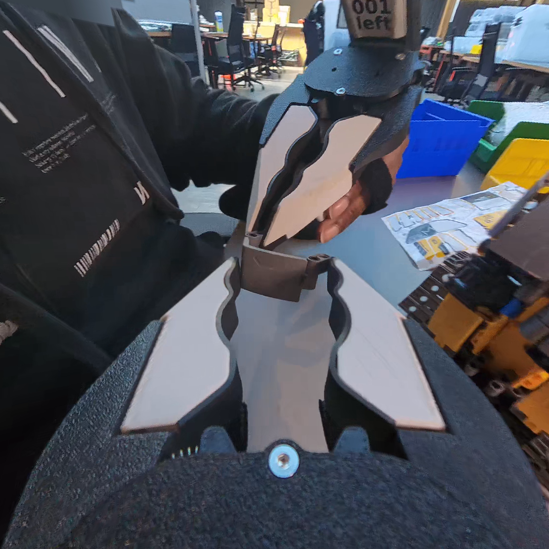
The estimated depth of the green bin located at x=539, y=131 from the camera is 0.48 meters.
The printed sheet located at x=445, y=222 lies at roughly 0.36 meters from the camera.
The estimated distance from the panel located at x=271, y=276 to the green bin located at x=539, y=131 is 0.65 meters.
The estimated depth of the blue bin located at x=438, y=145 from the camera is 0.49 meters.
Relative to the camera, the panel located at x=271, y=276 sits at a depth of 0.14 meters.
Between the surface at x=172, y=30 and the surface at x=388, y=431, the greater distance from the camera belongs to the surface at x=172, y=30.
